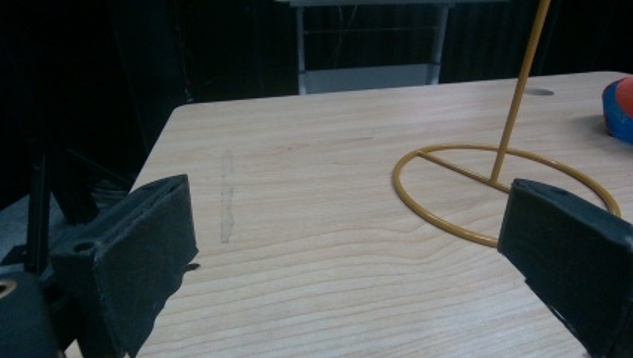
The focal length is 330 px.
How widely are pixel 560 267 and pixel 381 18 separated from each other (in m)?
1.980

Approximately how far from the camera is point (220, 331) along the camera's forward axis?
154mm

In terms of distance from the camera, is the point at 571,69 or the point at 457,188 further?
the point at 571,69

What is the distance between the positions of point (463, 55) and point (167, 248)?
2.556m

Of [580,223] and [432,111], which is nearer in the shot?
[580,223]

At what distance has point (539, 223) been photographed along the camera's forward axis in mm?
79

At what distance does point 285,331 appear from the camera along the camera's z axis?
0.154 metres

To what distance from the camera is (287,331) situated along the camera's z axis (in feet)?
0.504

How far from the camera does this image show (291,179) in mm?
282

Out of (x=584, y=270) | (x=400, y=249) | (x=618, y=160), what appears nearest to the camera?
(x=584, y=270)

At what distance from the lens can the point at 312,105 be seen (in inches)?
18.59

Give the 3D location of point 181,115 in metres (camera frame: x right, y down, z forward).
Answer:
(-0.187, -0.088, 0.447)

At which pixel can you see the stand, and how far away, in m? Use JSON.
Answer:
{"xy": [494, 179], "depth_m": 0.260}

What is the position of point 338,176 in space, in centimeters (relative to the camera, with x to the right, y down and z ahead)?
(1.9, -0.2, 28.5)

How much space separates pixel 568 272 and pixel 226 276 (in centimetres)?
16.1

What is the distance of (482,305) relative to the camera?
0.164 metres

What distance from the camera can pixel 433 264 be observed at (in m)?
0.190

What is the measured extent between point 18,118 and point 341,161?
47.35 inches
